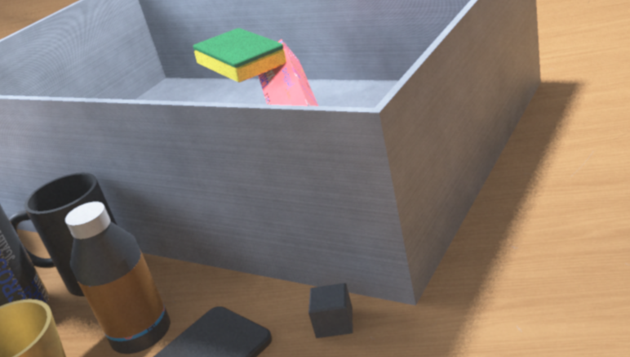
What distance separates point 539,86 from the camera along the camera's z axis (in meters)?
0.810

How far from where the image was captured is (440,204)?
0.565 meters

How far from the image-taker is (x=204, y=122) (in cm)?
54.0

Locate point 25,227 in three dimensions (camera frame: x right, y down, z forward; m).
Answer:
(-0.329, 0.056, 0.781)

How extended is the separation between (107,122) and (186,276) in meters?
0.158

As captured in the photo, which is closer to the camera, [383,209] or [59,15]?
[383,209]

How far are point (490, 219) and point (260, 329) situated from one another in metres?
0.226

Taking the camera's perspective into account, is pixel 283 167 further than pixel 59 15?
No

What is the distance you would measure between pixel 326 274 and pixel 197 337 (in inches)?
4.56

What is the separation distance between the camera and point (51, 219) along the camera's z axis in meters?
0.602

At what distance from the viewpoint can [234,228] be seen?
1.954 feet

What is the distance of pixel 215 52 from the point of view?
80.2 centimetres

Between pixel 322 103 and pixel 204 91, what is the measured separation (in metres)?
0.220

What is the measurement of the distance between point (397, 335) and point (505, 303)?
8.5 centimetres

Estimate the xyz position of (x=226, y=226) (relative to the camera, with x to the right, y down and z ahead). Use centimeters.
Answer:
(-7.7, 4.2, 60.0)

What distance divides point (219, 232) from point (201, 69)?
0.515m

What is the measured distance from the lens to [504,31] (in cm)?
67.7

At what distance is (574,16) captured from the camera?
0.966 m

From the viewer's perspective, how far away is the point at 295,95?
746mm

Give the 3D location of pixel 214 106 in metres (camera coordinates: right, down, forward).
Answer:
(-0.077, -0.055, 0.525)
